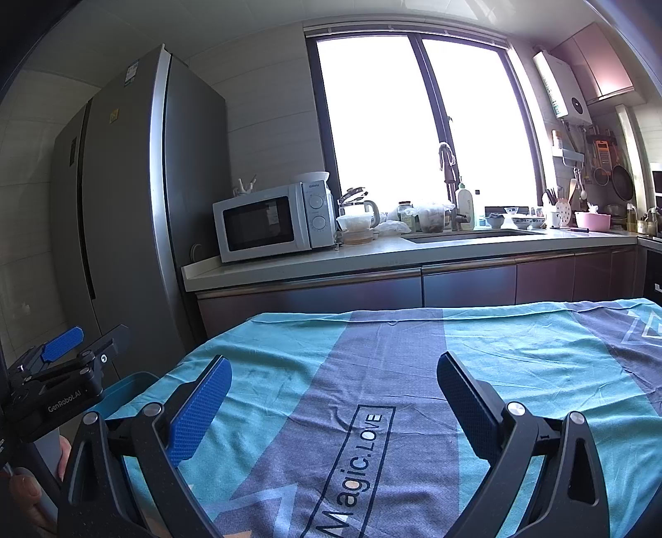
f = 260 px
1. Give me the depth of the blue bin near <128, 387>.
0.396 m.
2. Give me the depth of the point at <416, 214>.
1.168 m.
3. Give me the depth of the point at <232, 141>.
1.137 m.
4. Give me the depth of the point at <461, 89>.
1.075 m.
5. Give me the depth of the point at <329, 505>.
0.134 m.
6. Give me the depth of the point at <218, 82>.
1.020 m.
